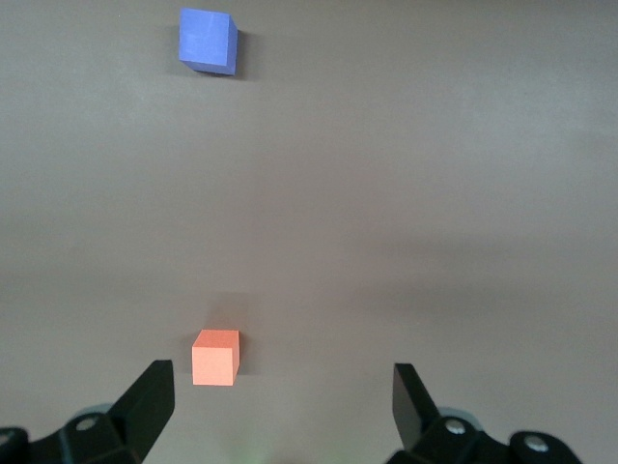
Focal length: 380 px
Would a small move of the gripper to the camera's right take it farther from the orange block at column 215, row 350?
Yes.

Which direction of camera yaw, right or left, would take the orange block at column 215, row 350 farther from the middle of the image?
Right.

